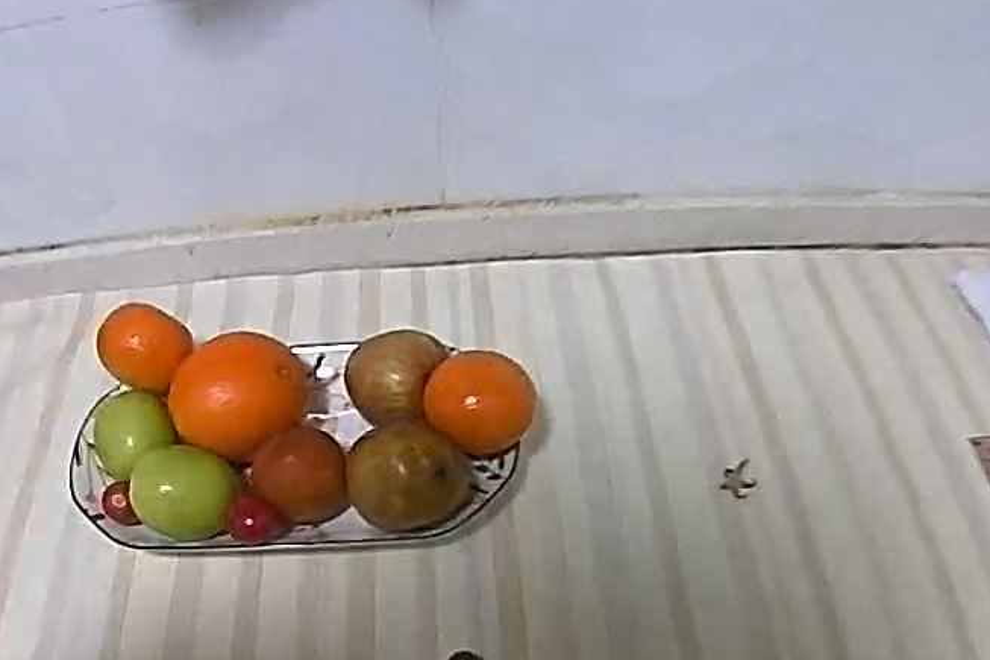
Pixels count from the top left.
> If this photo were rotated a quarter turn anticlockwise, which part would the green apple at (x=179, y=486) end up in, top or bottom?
Bottom.
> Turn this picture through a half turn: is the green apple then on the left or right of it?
Right.
